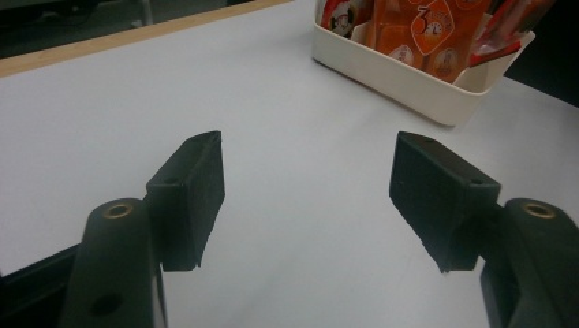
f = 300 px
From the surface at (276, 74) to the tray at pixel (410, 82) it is 160 mm.
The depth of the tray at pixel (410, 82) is 334 mm.
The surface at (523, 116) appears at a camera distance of 394 mm.
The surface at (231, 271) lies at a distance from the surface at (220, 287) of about 12 mm.
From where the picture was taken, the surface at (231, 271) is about 195 mm away.
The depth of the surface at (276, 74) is 375 mm.
